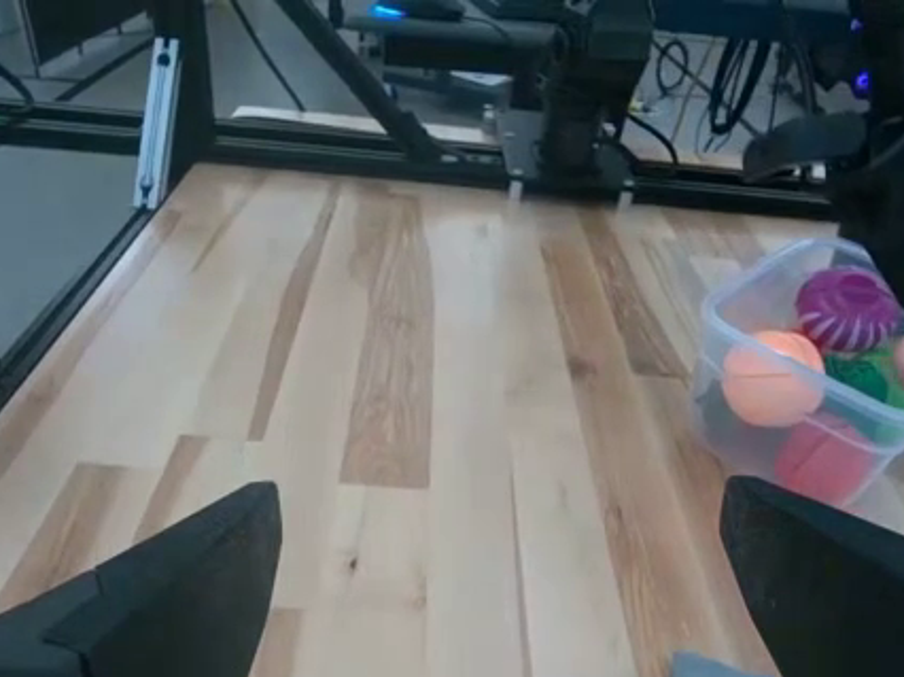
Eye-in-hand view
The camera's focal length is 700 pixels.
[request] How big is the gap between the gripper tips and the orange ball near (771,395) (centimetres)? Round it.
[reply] 28
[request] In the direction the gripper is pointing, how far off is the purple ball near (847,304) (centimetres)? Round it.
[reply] 30
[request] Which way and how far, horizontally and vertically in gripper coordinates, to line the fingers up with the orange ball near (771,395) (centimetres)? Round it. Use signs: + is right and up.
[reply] [+15, -7]
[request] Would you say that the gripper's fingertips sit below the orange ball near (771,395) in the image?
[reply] yes
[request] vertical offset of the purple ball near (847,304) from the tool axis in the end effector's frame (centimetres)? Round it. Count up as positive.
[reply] -4
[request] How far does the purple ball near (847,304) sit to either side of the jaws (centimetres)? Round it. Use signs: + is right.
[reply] +23
